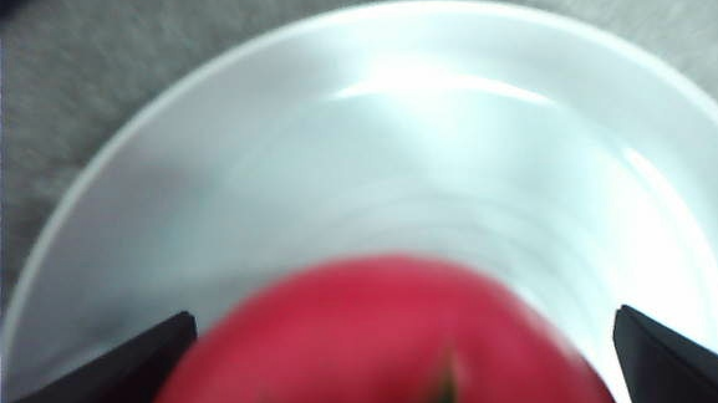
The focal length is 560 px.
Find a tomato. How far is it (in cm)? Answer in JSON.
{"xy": [332, 356], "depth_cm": 8.9}
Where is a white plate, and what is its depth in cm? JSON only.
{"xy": [510, 141], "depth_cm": 14.0}
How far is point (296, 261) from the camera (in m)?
0.137
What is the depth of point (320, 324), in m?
0.092
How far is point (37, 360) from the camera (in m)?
0.122
